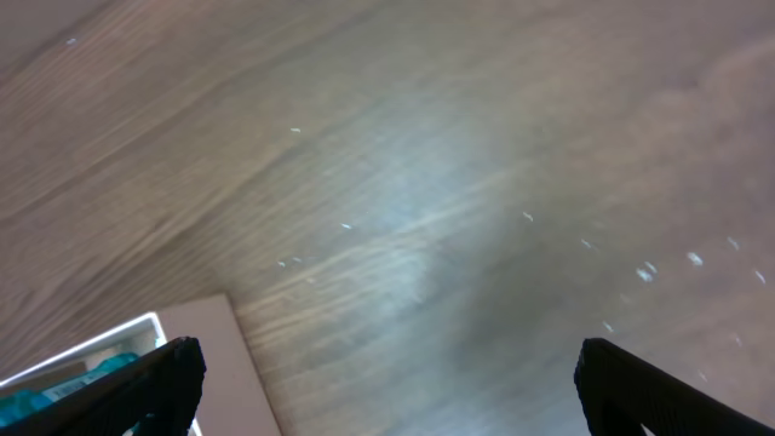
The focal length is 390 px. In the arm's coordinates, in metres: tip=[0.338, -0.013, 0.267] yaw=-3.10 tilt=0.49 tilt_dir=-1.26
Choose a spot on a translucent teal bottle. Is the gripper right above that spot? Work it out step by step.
Translucent teal bottle: pixel (26, 401)
Spot straight below the gripper: (427, 266)
Offset right in the image ≈ -0.300 m
Offset up in the image ≈ -0.100 m
Image right, in the arm's axes = (cos(yaw), sin(yaw)) = (cos(-3.10), sin(-3.10)) = (-0.999, -0.042)
Image up, in the arm's axes = (-sin(yaw), cos(yaw)) = (0.042, -0.999)
Move = offset right * image right + offset up * image up = -0.300 * (-0.999, -0.042) + (-0.100) * (0.042, -0.999) = (0.295, 0.113) m
Goal = tip + move = (0.338, -0.013) + (0.295, 0.113) = (0.633, 0.100) m
Length of the move = sqrt(0.295^2 + 0.113^2) = 0.316 m
Lined up (within 0.02 m)? 0.316 >= 0.02, so no
